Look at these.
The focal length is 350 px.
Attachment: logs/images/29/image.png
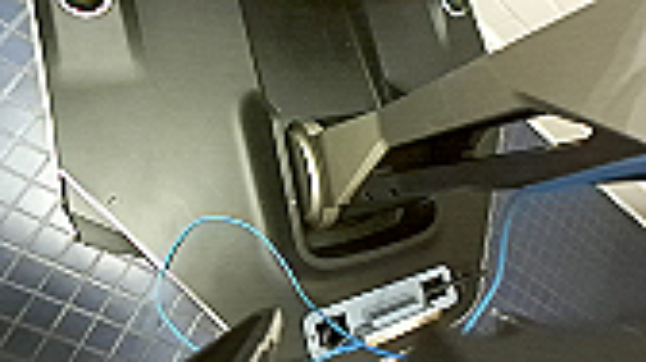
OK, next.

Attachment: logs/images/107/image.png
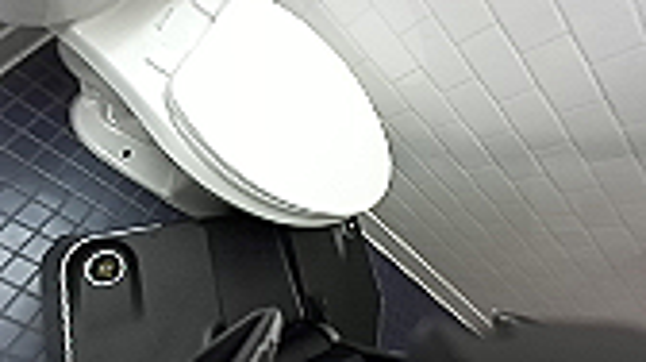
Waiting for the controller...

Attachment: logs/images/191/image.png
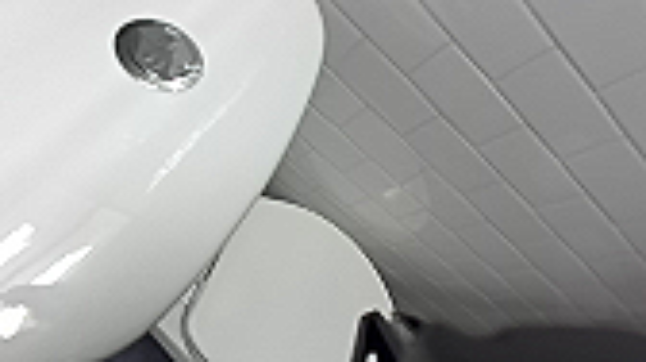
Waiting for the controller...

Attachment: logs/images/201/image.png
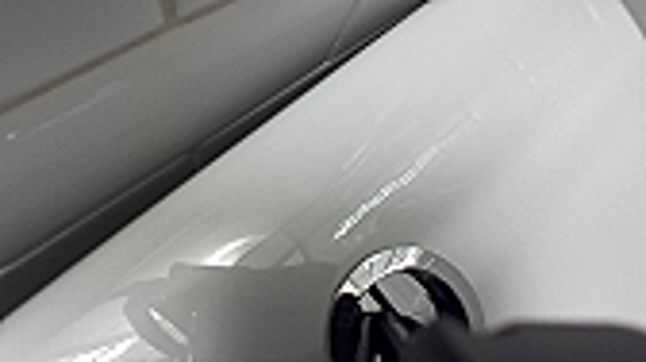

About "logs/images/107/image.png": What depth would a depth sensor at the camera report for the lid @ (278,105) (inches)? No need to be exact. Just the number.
23
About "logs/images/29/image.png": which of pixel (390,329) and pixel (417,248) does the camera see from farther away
pixel (417,248)
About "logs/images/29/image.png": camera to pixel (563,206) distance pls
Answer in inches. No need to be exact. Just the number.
44
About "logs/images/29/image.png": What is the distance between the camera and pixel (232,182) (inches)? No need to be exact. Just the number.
16
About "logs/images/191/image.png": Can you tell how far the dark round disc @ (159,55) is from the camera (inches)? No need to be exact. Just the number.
10
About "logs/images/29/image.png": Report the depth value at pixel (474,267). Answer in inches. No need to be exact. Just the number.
19
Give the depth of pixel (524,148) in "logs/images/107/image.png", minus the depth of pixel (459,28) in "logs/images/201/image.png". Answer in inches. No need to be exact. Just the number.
23
